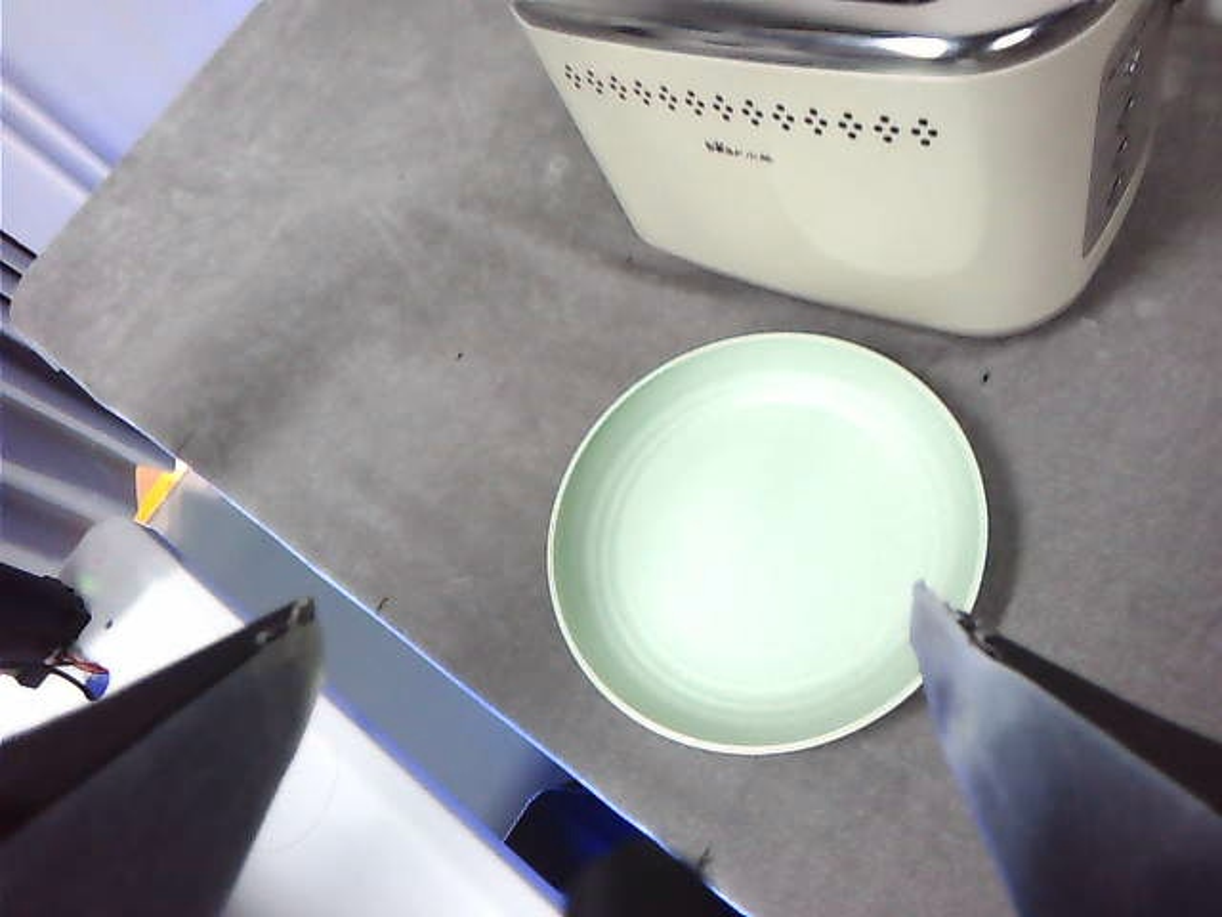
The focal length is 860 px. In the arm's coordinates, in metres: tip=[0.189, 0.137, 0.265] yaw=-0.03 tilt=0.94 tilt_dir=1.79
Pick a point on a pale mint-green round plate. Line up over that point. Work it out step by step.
Pale mint-green round plate: pixel (753, 514)
Spot straight below the gripper: (830, 833)
Offset right in the image ~ -0.018 m
Offset up in the image ~ 0.139 m
Image right, in the arm's axes = (cos(yaw), sin(yaw)) = (cos(-0.03), sin(-0.03)) = (1.000, -0.030)
Image up, in the arm's axes = (-sin(yaw), cos(yaw)) = (0.030, 1.000)
Move = offset right * image right + offset up * image up = -0.018 * (1.000, -0.030) + 0.139 * (0.030, 1.000) = (-0.014, 0.140) m
Goal = tip + move = (0.189, 0.137) + (-0.014, 0.140) = (0.175, 0.277) m
Distance to move = sqrt((-0.014)**2 + 0.140**2) = 0.141 m
Lined up to begin with (within 0.02 m)? 0.141 >= 0.02, so no
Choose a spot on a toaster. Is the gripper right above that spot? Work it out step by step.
Toaster: pixel (919, 161)
Spot straight below the gripper: (830, 833)
Offset right in the image ~ 0.072 m
Offset up in the image ~ 0.201 m
Image right, in the arm's axes = (cos(yaw), sin(yaw)) = (cos(-0.03), sin(-0.03)) = (1.000, -0.030)
Image up, in the arm's axes = (-sin(yaw), cos(yaw)) = (0.030, 1.000)
Move = offset right * image right + offset up * image up = 0.072 * (1.000, -0.030) + 0.201 * (0.030, 1.000) = (0.078, 0.199) m
Goal = tip + move = (0.189, 0.137) + (0.078, 0.199) = (0.267, 0.336) m
Distance to move = sqrt(0.078**2 + 0.199**2) = 0.214 m
Lined up (within 0.02 m)? 0.214 >= 0.02, so no
